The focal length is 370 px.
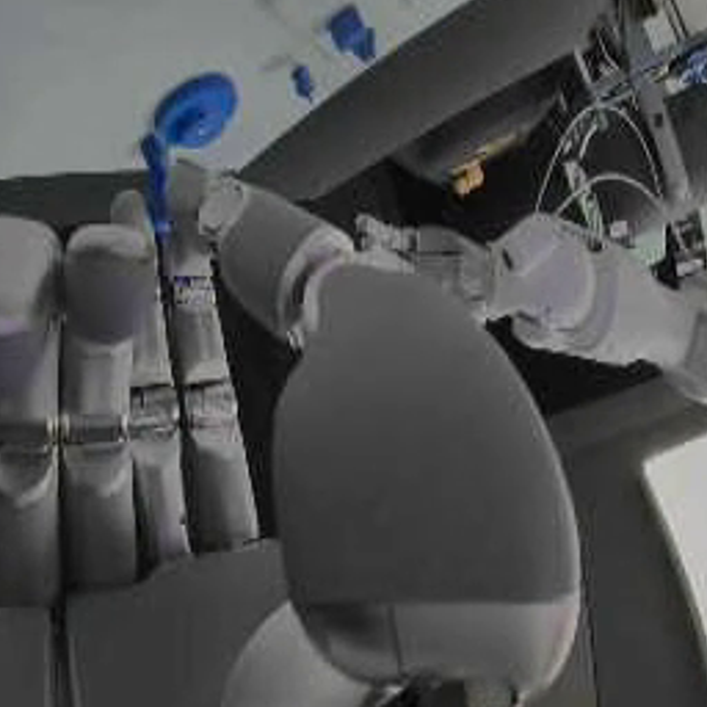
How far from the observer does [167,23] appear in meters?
0.139

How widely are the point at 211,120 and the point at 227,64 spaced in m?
0.035

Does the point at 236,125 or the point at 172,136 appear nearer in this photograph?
the point at 172,136

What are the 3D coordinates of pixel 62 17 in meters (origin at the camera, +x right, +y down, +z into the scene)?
(-0.111, -0.112, 0.094)

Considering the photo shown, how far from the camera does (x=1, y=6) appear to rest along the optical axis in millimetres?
67

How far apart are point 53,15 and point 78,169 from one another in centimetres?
13.6

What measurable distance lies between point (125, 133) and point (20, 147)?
0.076m

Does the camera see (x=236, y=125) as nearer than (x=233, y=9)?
No

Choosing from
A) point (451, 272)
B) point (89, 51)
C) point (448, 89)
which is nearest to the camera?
point (89, 51)

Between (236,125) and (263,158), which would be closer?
(236,125)

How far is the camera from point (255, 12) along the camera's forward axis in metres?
0.170

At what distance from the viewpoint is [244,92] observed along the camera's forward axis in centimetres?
24.6

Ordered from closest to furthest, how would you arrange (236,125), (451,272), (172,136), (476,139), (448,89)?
(172,136)
(236,125)
(451,272)
(448,89)
(476,139)

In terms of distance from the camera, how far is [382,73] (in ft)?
1.160

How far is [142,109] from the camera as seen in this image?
0.625 feet

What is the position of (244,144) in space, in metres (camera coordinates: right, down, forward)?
(-0.104, -0.170, 0.341)

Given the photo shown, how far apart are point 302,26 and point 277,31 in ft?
0.056

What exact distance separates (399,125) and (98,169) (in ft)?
1.582

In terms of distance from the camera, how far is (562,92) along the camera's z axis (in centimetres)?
120.0

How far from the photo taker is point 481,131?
1.330 meters

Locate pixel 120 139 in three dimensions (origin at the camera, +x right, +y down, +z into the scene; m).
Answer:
(-0.155, -0.120, 0.203)

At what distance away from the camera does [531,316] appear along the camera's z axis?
1.148 feet

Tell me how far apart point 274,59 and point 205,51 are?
0.202 ft
